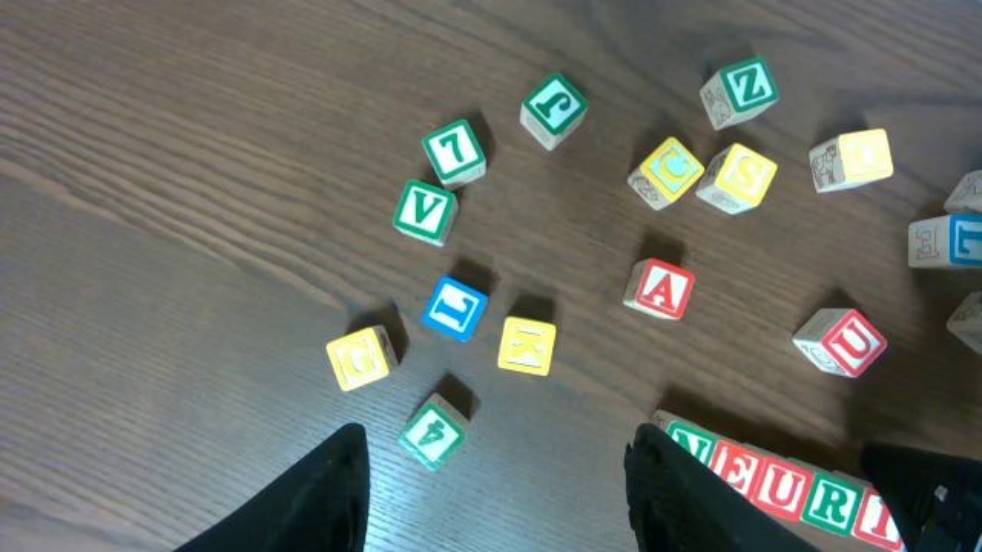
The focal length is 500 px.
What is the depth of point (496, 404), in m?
0.321
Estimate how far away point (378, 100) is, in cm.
33.2
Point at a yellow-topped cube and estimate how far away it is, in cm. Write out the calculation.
Position in the image: (734, 184)
Opposite edges: (721, 210), (751, 151)
Size in the image = √((751 − 721)² + (210 − 151)²) = 66 px
Physical size ≈ 3.9 cm
Depth = focal length × physical size ÷ size in the image = 500 × 3.9 ÷ 66 = 29.5 cm
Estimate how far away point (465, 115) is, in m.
0.332
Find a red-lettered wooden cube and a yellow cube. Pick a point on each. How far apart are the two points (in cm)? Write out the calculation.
Red-lettered wooden cube: pixel (660, 284), depth ≈ 29.5 cm
Yellow cube: pixel (523, 354), depth ≈ 29.3 cm
Gap in the image plane ≈ 9.1 cm
Depth gap = 29.5 − 29.3 = 0.2 cm
Distance = √(gap in the image plane² + depth gap²) = √(9.1² + 0.2²) = 9.1 cm
